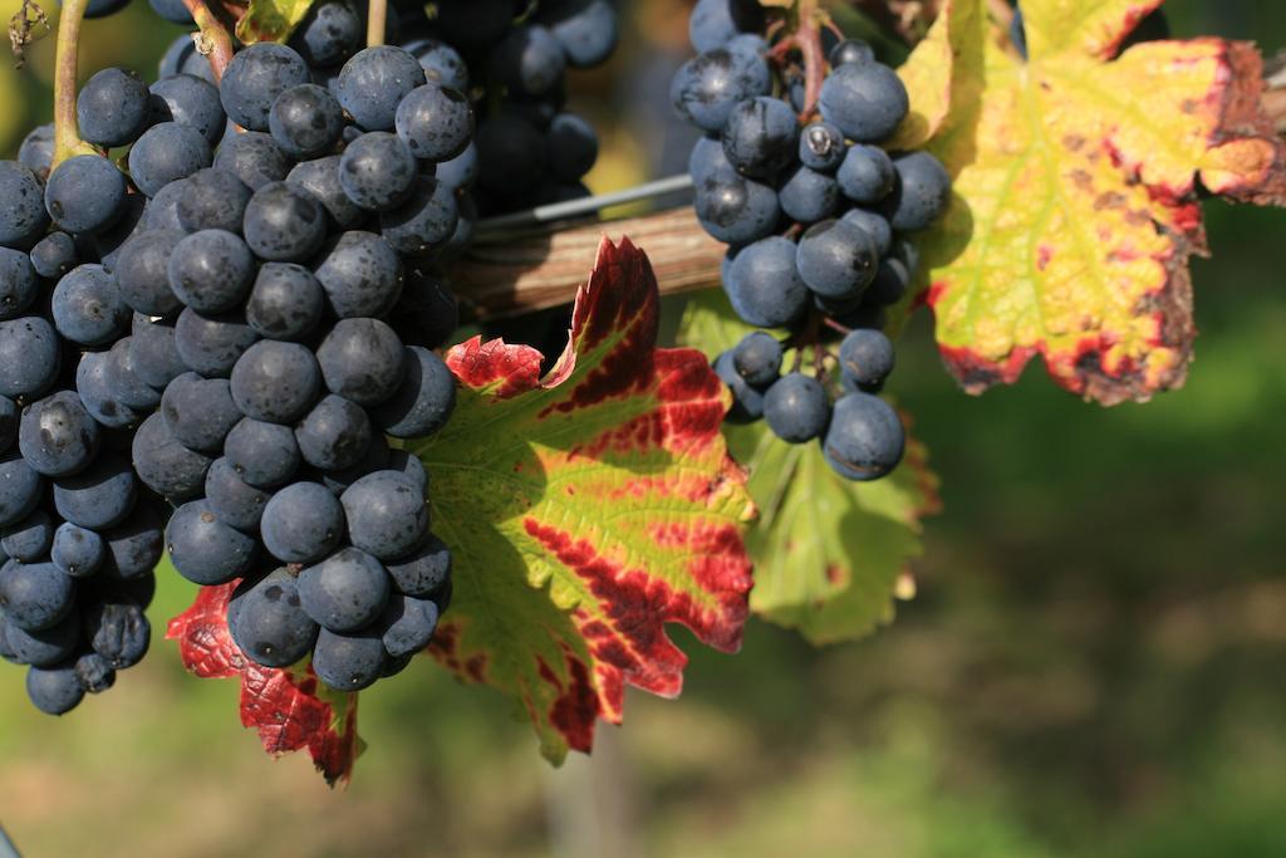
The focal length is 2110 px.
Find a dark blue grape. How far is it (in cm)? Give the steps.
Pixel: (273, 622)
Edges: (268, 575), (279, 666)
Span in the image = sqrt((279 - 268)^2 + (666 - 575)^2) = 92 px
Real span: about 1.4 cm
Depth = focal length * real span / span in the image = 2110 * 1.4 / 92 = 32.1 cm
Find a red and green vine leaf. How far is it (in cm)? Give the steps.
Pixel: (589, 514)
Edges: (563, 756), (608, 244)
Span in the image = sqrt((608 - 563)^2 + (756 - 244)^2) = 514 px
Real span: about 9.4 cm
Depth = focal length * real span / span in the image = 2110 * 9.4 / 514 = 38.6 cm
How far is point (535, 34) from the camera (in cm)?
43.4
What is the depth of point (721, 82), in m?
0.40
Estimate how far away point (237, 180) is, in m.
0.33
